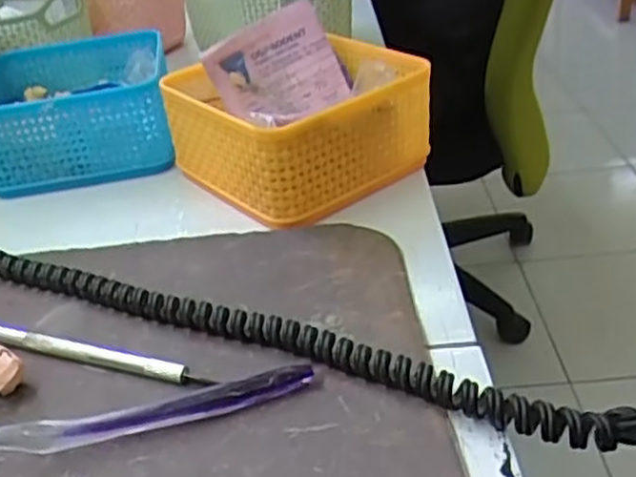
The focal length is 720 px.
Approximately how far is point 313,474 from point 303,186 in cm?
17.9

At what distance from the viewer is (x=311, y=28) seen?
1.549 ft

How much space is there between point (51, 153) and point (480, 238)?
135.4 cm

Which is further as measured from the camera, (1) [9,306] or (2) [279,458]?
(1) [9,306]

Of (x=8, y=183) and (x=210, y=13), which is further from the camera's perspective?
(x=210, y=13)

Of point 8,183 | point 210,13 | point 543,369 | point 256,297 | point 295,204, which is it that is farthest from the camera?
point 543,369

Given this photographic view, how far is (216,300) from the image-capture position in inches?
14.51

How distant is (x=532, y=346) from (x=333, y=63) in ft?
3.713

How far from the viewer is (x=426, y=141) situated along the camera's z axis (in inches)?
18.07

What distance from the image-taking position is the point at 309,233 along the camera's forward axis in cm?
40.3

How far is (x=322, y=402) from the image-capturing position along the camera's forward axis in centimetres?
29.5

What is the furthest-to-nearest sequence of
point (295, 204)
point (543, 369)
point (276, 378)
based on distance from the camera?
point (543, 369)
point (295, 204)
point (276, 378)

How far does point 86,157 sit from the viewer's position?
0.470 m

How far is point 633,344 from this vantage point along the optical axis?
1.432 metres

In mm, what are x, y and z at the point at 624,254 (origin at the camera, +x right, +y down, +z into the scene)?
(680, 35, 1638)

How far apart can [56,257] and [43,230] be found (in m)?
0.050

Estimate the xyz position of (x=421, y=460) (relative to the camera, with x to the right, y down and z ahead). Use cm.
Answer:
(3.8, 8.1, 26.5)

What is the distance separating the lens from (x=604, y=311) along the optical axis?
58.21 inches

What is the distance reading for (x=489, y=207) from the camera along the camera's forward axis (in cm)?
171.9

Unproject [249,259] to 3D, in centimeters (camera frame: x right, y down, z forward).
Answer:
(-3.7, 1.2, 39.0)

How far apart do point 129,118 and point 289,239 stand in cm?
14.6

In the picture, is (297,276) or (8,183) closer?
(297,276)

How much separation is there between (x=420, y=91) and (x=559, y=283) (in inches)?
50.25
